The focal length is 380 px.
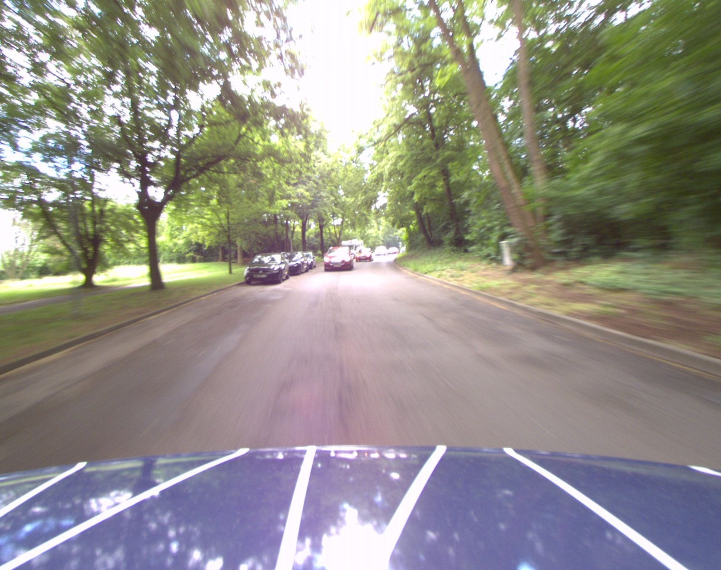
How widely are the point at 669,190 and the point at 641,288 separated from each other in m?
1.85

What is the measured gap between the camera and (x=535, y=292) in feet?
33.2

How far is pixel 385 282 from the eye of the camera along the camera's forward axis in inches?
717

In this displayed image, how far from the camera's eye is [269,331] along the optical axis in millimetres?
7932

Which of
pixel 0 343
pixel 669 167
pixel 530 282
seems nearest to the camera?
pixel 0 343

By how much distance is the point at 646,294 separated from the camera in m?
7.60

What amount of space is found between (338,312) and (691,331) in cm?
673

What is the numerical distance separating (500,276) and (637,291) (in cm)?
628

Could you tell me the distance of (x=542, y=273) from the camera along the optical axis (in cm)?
1206

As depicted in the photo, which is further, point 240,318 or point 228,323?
point 240,318

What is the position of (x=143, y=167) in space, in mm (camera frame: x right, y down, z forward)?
(-8574, -4605, 13784)

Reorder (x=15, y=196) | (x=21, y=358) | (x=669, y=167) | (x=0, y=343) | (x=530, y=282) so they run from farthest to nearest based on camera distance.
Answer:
(x=15, y=196) → (x=530, y=282) → (x=669, y=167) → (x=0, y=343) → (x=21, y=358)

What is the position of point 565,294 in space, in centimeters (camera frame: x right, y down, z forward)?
(453, 17, 940)

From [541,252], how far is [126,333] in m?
11.5

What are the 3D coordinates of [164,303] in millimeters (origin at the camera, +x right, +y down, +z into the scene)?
(-6369, 602, 11725)

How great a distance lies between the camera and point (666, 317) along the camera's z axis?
670cm

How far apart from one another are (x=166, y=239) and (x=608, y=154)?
172 ft

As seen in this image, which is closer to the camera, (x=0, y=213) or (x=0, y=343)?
(x=0, y=343)

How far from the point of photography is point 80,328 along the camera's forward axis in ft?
26.4

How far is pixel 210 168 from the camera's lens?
60.7ft

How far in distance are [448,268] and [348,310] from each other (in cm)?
1004

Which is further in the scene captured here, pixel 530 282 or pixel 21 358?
pixel 530 282

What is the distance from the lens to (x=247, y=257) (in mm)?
53177
